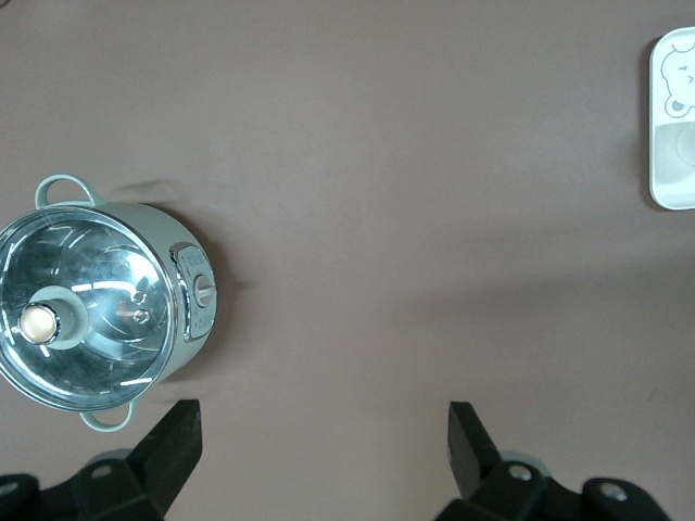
**Say which is nearer to the lens: the spot at pixel (539,70) or the spot at pixel (276,429).**
Pretty sure it's the spot at pixel (539,70).

**Range to the spot at pixel (566,149)?**
Roughly 550 mm.

**How far from the camera would you say the spot at pixel (64,129) is?**
Depth: 589 mm.

**Depth reading at the spot at pixel (554,282)?**
Its depth is about 572 mm.

**Judging from the image, how far is the spot at pixel (566,149) from the spot at pixel (554,282)?**
About 178 mm, straight-line.

**Tell me if the spot at pixel (276,353) is nearer to the camera than 960 mm. Yes or no?**
yes

**I want to know how far the spot at pixel (529,50) is from the camera.**
Approximately 538 mm.

